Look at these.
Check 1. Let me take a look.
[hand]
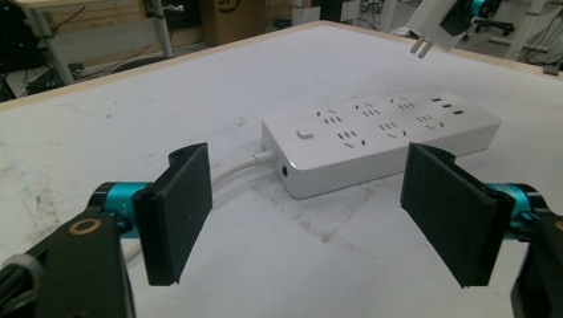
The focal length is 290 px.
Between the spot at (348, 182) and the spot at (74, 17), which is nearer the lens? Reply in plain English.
Looking at the spot at (74, 17) and the spot at (348, 182), the camera sits closer to the spot at (348, 182).
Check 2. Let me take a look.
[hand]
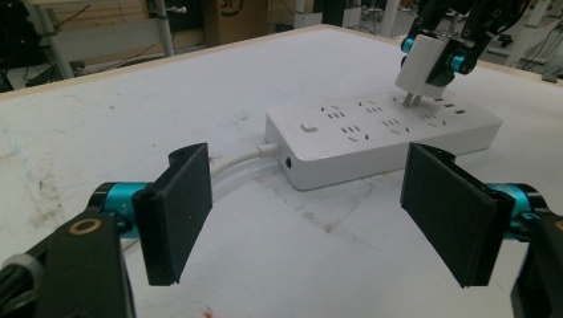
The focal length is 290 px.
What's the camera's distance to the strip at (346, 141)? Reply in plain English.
The strip at (346, 141) is at a depth of 23.0 centimetres.
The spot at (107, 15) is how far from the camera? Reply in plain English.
The camera sees the spot at (107, 15) at a depth of 189.1 centimetres.
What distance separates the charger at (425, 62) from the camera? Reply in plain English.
The z-distance from the camera to the charger at (425, 62) is 25.5 centimetres.
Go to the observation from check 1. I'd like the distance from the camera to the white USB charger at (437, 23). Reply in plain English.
The camera sees the white USB charger at (437, 23) at a depth of 24.5 centimetres.
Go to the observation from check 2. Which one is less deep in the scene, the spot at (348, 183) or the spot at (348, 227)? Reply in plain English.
Of the spot at (348, 183) and the spot at (348, 227), the lower depth value goes to the spot at (348, 227).
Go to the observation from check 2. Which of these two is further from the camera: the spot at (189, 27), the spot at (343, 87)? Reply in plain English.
Of the spot at (189, 27) and the spot at (343, 87), the one with the larger depth is the spot at (189, 27).
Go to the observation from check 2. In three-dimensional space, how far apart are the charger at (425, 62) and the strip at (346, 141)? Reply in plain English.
Between the charger at (425, 62) and the strip at (346, 141), the distance is 10.9 centimetres.
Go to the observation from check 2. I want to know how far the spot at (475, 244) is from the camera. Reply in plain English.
The z-distance from the camera to the spot at (475, 244) is 7.3 centimetres.
